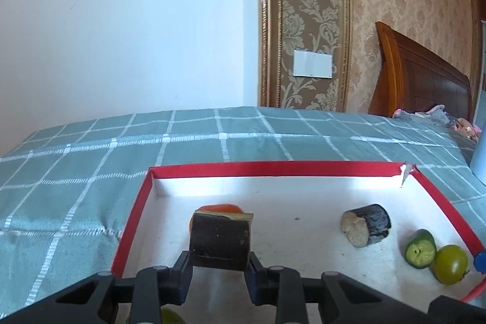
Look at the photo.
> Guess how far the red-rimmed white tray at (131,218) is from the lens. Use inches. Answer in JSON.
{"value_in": 7.4}
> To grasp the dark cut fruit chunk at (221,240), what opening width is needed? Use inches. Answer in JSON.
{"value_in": 1.3}
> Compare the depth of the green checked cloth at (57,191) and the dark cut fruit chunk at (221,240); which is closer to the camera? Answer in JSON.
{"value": "dark cut fruit chunk"}
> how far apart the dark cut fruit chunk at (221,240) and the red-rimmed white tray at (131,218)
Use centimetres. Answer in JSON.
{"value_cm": 8.9}
